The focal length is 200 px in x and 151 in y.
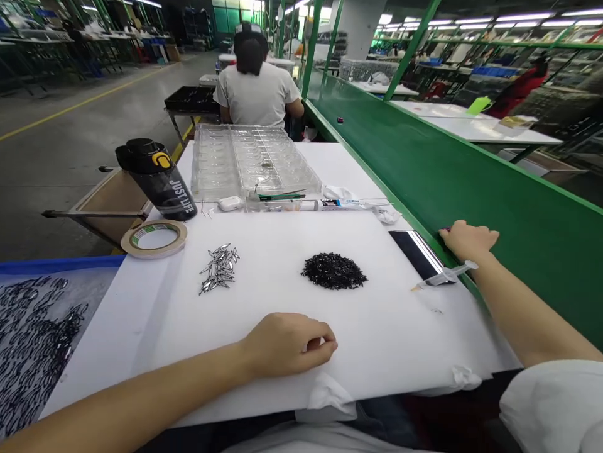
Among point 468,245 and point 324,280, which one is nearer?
point 324,280

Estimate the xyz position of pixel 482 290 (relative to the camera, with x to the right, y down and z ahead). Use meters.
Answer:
(0.292, 0.139, 0.350)

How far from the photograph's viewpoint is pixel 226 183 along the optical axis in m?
0.518

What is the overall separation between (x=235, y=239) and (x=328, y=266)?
185 millimetres

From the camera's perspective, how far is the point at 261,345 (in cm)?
20.9

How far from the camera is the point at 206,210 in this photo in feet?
1.453

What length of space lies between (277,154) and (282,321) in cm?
62.9

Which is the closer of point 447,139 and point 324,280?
point 324,280

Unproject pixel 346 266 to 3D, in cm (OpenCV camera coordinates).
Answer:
(7.7, 9.3, 35.2)

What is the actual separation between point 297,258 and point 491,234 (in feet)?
1.298

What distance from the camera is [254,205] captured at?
17.82 inches

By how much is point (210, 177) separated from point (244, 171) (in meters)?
0.097

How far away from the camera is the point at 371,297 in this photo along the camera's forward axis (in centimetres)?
32.3

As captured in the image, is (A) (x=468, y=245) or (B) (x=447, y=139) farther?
(B) (x=447, y=139)

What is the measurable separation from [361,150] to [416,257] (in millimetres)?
650

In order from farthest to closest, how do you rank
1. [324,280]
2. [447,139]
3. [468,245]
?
[447,139] → [468,245] → [324,280]

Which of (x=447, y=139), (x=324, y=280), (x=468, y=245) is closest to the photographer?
(x=324, y=280)

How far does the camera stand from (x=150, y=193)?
1.128 feet

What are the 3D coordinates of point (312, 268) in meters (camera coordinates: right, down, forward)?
(0.018, 0.096, 0.342)

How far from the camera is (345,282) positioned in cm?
33.1

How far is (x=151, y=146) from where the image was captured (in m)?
0.288

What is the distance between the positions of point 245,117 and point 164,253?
1.210 m

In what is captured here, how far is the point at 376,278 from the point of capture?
1.150 ft
